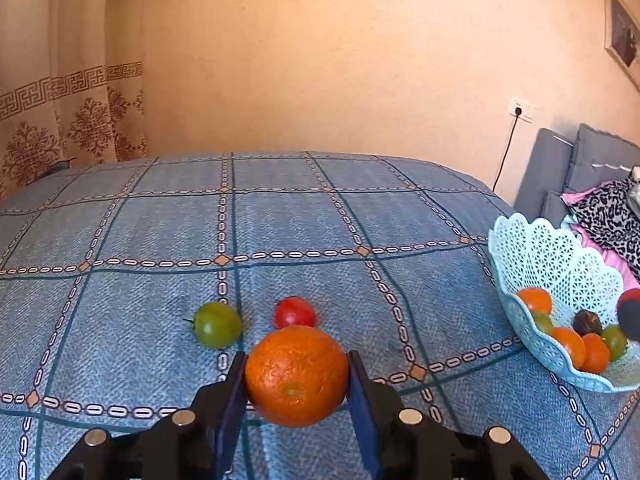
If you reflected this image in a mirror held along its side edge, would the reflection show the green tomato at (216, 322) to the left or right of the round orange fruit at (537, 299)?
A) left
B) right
B
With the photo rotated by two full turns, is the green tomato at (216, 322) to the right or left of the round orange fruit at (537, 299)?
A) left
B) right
A
